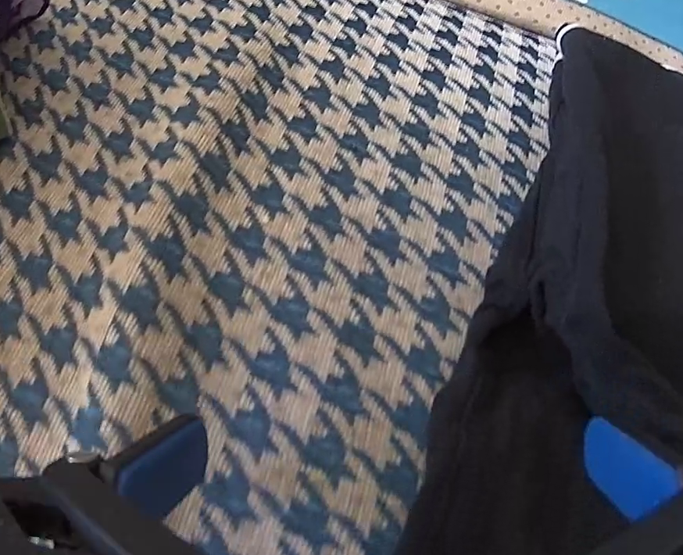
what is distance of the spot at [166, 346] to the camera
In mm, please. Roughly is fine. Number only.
183
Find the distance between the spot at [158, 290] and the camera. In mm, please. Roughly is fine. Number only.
191
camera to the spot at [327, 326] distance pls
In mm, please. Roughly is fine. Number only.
205
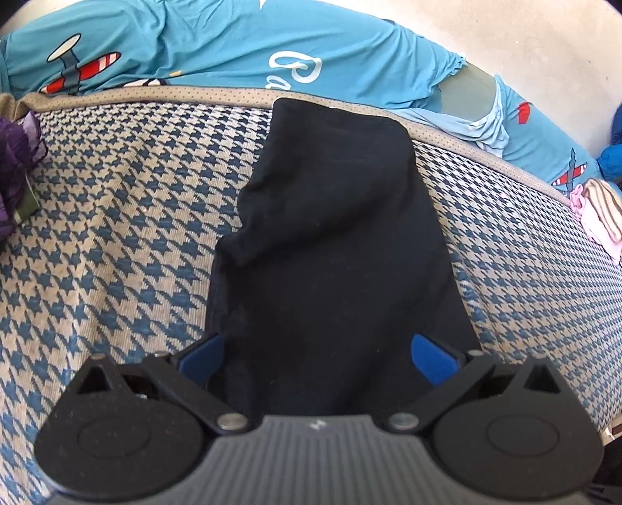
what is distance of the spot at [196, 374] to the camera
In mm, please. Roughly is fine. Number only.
104
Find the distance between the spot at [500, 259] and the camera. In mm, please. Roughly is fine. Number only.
311
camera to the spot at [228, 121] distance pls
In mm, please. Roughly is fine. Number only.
311
